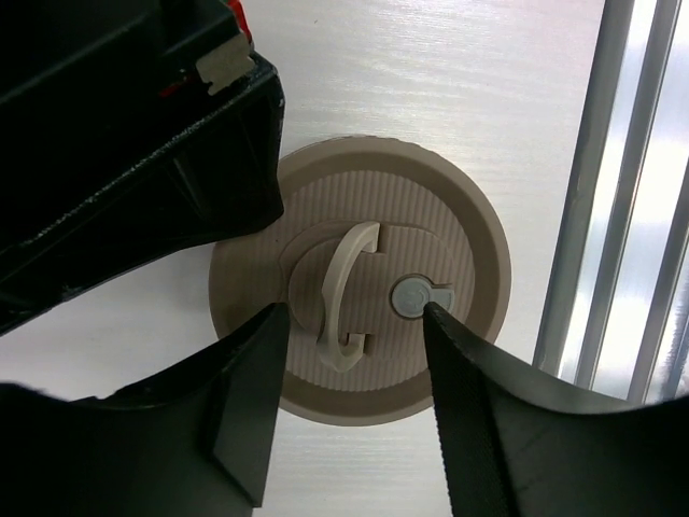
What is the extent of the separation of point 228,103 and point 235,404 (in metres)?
0.06

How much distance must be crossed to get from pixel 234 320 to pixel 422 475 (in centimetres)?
12.4

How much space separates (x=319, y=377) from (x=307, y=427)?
3.9 cm

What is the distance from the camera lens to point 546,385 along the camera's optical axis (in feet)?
0.25

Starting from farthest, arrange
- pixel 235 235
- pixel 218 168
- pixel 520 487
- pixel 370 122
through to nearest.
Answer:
pixel 370 122 → pixel 235 235 → pixel 218 168 → pixel 520 487

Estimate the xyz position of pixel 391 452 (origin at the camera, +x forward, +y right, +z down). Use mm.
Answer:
(199, 20, 92)

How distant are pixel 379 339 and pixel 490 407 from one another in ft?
0.31

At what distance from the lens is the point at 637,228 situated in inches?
7.13

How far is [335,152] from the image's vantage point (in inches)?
5.71

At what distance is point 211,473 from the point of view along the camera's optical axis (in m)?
0.07

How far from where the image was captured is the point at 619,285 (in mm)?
187

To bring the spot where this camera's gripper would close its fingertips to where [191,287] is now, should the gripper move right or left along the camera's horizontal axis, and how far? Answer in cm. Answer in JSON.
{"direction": "left", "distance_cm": 6.4}

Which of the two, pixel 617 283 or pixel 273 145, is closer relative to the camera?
pixel 273 145

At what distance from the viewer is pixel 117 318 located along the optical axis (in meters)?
0.17

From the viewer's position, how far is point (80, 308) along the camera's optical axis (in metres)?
0.17

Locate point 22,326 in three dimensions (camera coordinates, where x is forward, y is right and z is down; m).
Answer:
(0.165, -0.130, 0.027)

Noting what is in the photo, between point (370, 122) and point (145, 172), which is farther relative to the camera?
point (370, 122)

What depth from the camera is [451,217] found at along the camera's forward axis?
0.511ft

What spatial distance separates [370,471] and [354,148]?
15.1cm

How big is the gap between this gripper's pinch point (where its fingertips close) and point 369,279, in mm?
15

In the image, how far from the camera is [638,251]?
184 millimetres

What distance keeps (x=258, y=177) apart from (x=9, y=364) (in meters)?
0.14

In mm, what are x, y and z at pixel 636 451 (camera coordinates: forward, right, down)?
(39, 27, 18)

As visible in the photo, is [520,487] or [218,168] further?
[218,168]

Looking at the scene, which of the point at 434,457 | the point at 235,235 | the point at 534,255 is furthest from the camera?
the point at 434,457

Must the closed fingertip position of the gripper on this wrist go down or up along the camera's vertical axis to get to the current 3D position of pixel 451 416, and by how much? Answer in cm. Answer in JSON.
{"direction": "down", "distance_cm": 1.9}

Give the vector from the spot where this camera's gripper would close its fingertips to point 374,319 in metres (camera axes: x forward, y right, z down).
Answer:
(0.013, 0.008, 0.004)
